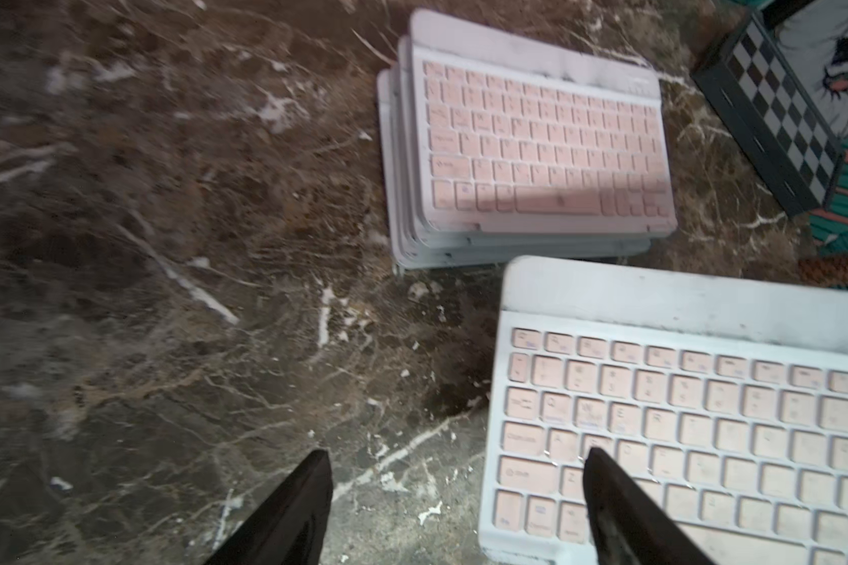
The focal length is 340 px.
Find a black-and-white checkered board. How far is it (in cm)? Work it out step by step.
Pixel: (771, 118)
Endpoints: (722, 40), (830, 197)
Apparent size = √((830 − 722)² + (197 − 40)²) = 191 px
Physical size ≈ 25.6 cm
Distance = focal length × physical size / apparent size = 340 × 25.6 / 191 = 45.6 cm
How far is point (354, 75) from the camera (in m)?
0.279
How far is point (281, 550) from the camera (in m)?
0.070
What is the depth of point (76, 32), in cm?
21.5
